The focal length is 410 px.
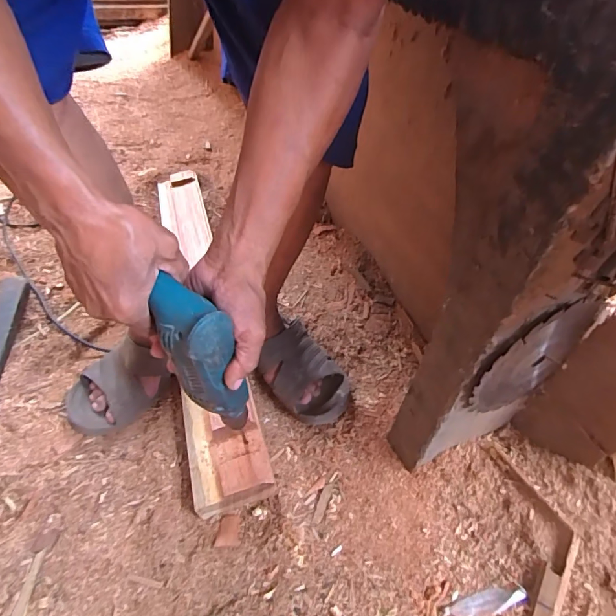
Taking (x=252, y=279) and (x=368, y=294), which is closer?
(x=252, y=279)

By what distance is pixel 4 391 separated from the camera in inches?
24.66

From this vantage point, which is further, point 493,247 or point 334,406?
point 334,406

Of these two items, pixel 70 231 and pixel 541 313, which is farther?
pixel 541 313

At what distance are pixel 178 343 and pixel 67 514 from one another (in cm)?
33.5

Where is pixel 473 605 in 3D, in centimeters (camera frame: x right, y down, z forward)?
(18.0, 32.2, 44.3)

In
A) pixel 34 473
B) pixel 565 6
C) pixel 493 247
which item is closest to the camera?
pixel 565 6

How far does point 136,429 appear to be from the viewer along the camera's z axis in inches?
24.51

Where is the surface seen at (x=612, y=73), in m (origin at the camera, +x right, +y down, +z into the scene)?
(0.186, -0.144, 0.251)

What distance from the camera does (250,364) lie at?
380mm

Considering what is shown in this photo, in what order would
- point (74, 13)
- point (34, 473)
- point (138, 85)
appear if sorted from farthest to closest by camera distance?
point (138, 85) → point (34, 473) → point (74, 13)

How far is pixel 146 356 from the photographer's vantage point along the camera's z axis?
0.622 metres

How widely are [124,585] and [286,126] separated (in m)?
0.526

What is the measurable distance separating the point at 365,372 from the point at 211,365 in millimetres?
390

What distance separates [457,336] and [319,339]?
1.182ft

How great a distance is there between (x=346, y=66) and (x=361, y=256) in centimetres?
56.6

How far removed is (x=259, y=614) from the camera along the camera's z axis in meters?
0.440

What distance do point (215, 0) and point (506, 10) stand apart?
0.278 m

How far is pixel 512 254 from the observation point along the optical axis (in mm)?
340

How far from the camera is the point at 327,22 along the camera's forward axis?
309mm

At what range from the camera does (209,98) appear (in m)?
1.598

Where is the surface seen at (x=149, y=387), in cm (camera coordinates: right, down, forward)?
(-24.5, 12.4, 63.3)

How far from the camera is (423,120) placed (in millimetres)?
617
